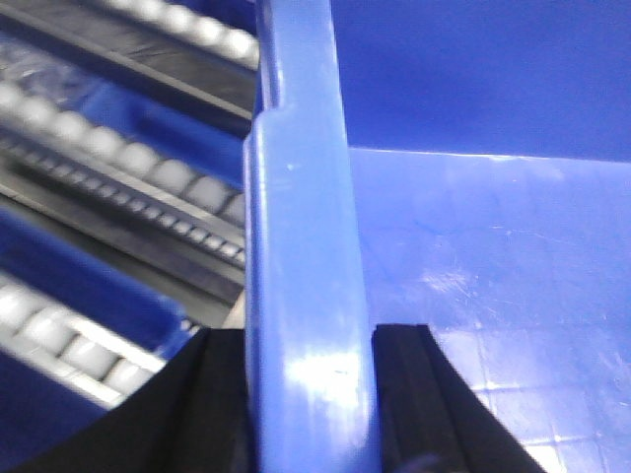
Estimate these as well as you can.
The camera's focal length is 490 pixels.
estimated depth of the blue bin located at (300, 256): 9.9 centimetres
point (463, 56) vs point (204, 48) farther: Point (204, 48)
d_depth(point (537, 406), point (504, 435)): 20.0 centimetres
